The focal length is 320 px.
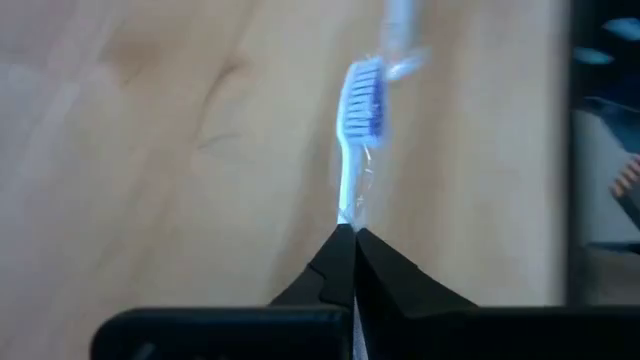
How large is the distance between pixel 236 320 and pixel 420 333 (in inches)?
1.19

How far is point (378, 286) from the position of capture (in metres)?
0.072

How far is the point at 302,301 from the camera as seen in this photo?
0.060 m

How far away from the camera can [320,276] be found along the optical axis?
0.070 m

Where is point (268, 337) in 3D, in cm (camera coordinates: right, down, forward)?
(-0.6, 1.7, 3.6)

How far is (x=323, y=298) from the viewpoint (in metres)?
0.061

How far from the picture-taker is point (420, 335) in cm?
5.0

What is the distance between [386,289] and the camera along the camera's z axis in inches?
2.63

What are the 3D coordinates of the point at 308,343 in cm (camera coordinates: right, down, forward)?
(-0.2, 1.8, 3.6)

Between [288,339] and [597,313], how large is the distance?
3.4 cm

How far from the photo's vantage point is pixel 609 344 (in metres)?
0.036

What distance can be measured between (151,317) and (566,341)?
0.046 meters

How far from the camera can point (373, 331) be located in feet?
0.261

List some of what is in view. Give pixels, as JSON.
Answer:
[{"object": "toothbrush", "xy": [359, 110]}]
